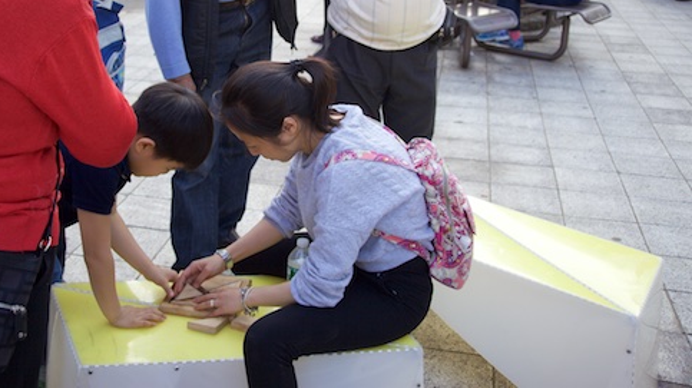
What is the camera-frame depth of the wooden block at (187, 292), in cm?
224.0
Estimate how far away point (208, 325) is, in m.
2.082
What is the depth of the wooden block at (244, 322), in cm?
209.6
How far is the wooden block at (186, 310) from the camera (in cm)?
215.2
